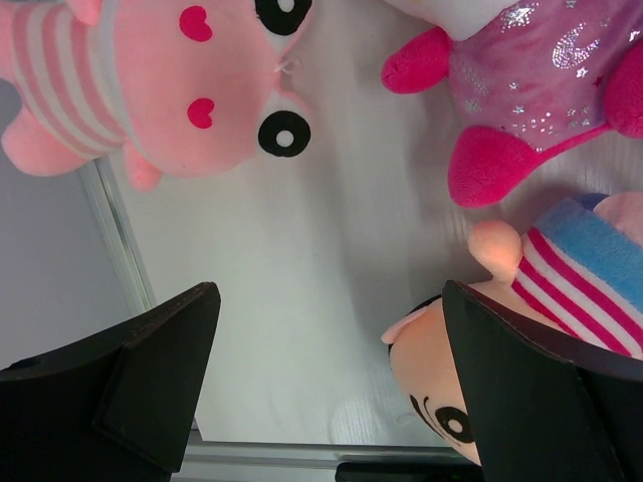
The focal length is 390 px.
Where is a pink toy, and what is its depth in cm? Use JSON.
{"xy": [171, 82], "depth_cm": 18.1}
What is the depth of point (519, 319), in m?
0.101
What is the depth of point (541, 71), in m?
0.162
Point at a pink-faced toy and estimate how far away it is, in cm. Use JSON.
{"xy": [570, 275], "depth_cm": 18.2}
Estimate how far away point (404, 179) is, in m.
0.248
